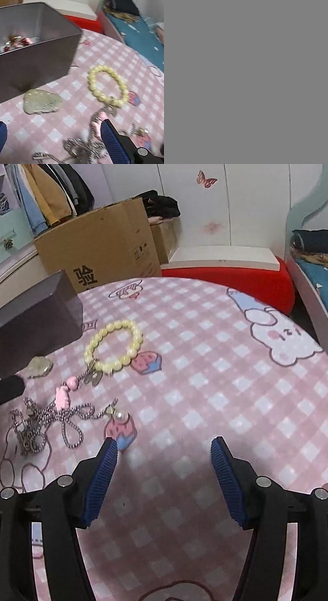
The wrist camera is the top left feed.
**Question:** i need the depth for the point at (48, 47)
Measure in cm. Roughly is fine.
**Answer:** 13 centimeters

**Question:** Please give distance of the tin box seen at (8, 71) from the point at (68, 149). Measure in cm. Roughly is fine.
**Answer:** 10 centimeters

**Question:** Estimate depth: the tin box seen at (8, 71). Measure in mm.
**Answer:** 115 millimeters

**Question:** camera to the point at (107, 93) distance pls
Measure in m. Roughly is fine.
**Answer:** 0.20 meters

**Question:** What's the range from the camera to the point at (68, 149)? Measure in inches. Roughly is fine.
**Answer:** 5 inches

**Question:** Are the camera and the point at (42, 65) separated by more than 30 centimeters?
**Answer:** no

